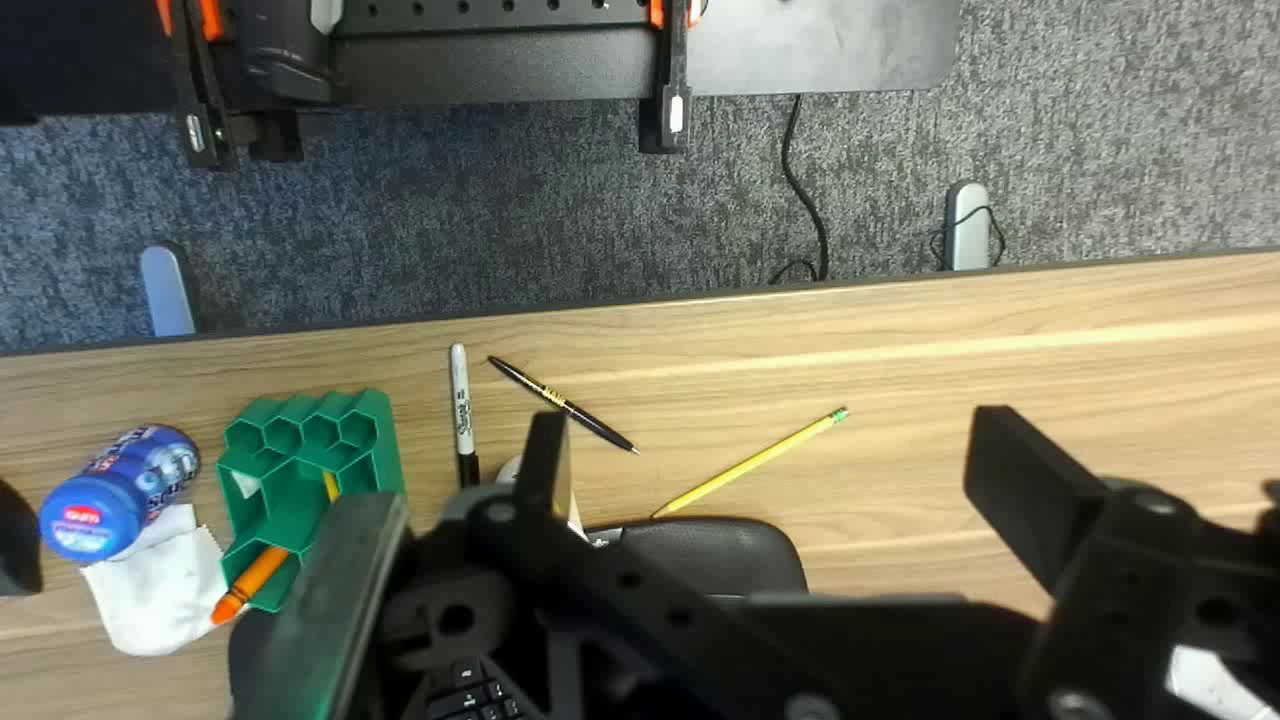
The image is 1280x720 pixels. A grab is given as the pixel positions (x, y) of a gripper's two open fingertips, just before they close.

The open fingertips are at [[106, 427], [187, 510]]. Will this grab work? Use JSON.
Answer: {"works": false, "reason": "slips"}

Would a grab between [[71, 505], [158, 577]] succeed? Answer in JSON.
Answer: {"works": false, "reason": "finger_hits_object"}

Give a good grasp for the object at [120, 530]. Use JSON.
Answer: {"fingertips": [[60, 462], [158, 540]]}

